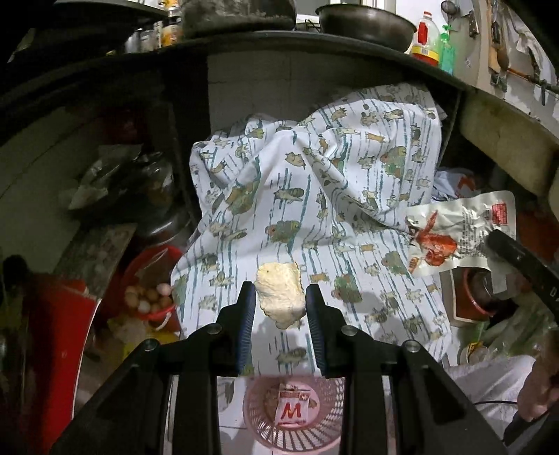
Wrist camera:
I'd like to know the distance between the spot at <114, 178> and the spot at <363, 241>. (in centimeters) About 68.3 cm.
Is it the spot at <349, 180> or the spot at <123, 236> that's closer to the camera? The spot at <349, 180>.
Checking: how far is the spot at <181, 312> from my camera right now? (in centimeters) About 37.6 cm.
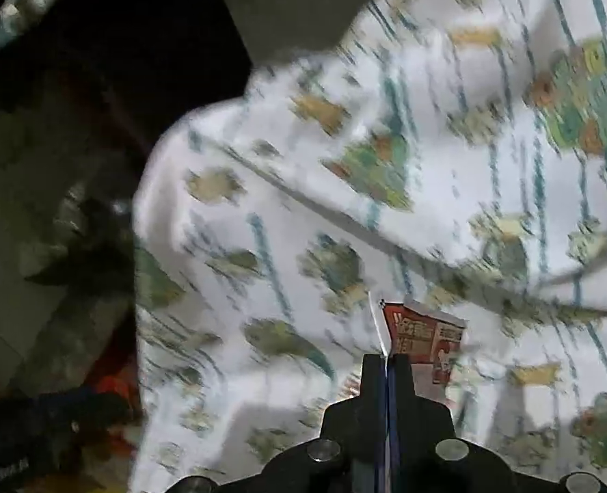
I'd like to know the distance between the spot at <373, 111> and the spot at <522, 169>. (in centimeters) About 11.2 cm.
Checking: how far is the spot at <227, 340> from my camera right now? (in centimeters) About 40.4 cm.
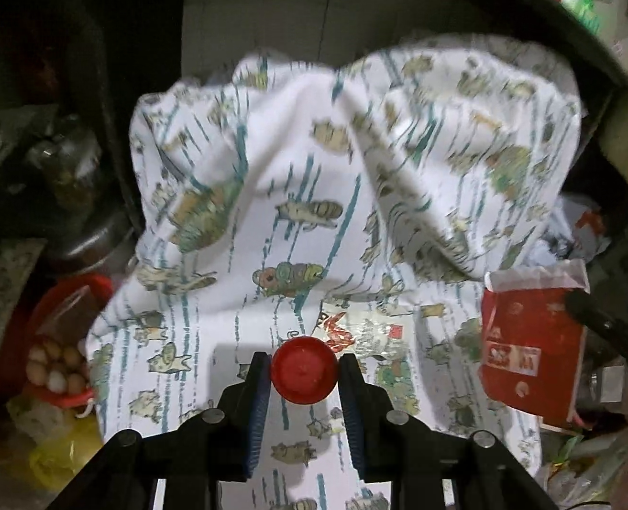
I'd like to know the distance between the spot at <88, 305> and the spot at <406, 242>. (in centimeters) About 51.0 cm.
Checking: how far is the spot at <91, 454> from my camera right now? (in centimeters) About 29.2 cm.
